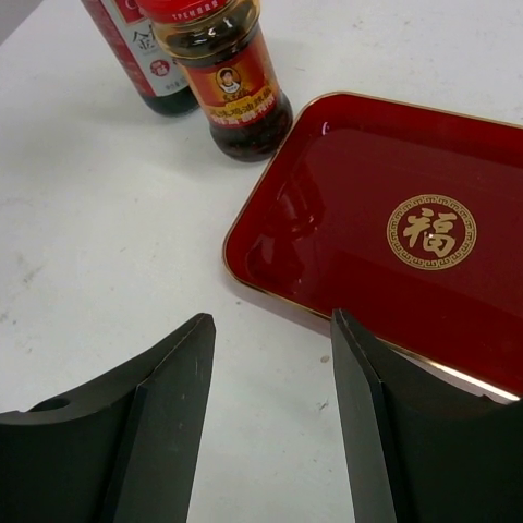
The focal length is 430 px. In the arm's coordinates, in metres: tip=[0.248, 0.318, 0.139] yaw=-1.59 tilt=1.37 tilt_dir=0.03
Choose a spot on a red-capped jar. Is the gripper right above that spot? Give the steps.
Red-capped jar: at (213, 37)
Where the gripper would land: (328, 391)
Gap right in the picture ≈ -0.036 m
Gap up in the picture ≈ 0.173 m
Picture right, in the arm's axes = (cos(yaw), sin(yaw)) = (cos(-1.59), sin(-1.59)) = (-0.019, -1.000)
Picture up, in the arm's axes = (-sin(yaw), cos(yaw)) = (1.000, -0.019)
Move = gap right × picture right + gap up × picture up = -0.036 × (-0.019, -1.000) + 0.173 × (1.000, -0.019) = (0.174, 0.033) m
Target = tip + move = (0.248, 0.318) + (0.174, 0.033) = (0.422, 0.351) m
Distance to move = √(0.174² + 0.033²) = 0.177 m
Lined up (within 0.02 m)? 0.177 ≥ 0.02, so no
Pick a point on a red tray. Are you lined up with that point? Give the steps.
Red tray: at (472, 236)
Where the gripper would land: (328, 391)
Gap right in the picture ≈ 0.096 m
Gap up in the picture ≈ 0.088 m
Picture right, in the arm's axes = (cos(yaw), sin(yaw)) = (cos(-1.59), sin(-1.59)) = (-0.019, -1.000)
Picture up, in the arm's axes = (-sin(yaw), cos(yaw)) = (1.000, -0.019)
Move = gap right × picture right + gap up × picture up = 0.096 × (-0.019, -1.000) + 0.088 × (1.000, -0.019) = (0.086, -0.098) m
Target = tip + move = (0.248, 0.318) + (0.086, -0.098) = (0.334, 0.220) m
Distance to move = √(0.086² + (-0.098)²) = 0.130 m
Lined up (within 0.02 m)? 0.130 ≥ 0.02, so no
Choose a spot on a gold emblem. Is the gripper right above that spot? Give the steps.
Gold emblem: at (430, 231)
Where the gripper would land: (328, 391)
Gap right in the picture ≈ 0.073 m
Gap up in the picture ≈ 0.095 m
Picture right, in the arm's axes = (cos(yaw), sin(yaw)) = (cos(-1.59), sin(-1.59)) = (-0.019, -1.000)
Picture up, in the arm's axes = (-sin(yaw), cos(yaw)) = (1.000, -0.019)
Move = gap right × picture right + gap up × picture up = 0.073 × (-0.019, -1.000) + 0.095 × (1.000, -0.019) = (0.094, -0.075) m
Target = tip + move = (0.248, 0.318) + (0.094, -0.075) = (0.342, 0.243) m
Distance to move = √(0.094² + (-0.075)²) = 0.120 m
Lined up (within 0.02 m)? 0.120 ≥ 0.02, so no
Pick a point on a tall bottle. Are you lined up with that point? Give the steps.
Tall bottle: at (151, 70)
Where the gripper would land: (328, 391)
Gap right in the picture ≈ -0.113 m
Gap up in the picture ≈ 0.236 m
Picture right, in the arm's axes = (cos(yaw), sin(yaw)) = (cos(-1.59), sin(-1.59)) = (-0.019, -1.000)
Picture up, in the arm's axes = (-sin(yaw), cos(yaw)) = (1.000, -0.019)
Move = gap right × picture right + gap up × picture up = -0.113 × (-0.019, -1.000) + 0.236 × (1.000, -0.019) = (0.238, 0.109) m
Target = tip + move = (0.248, 0.318) + (0.238, 0.109) = (0.486, 0.427) m
Distance to move = √(0.238² + 0.109²) = 0.262 m
Lined up (within 0.02 m)? 0.262 ≥ 0.02, so no
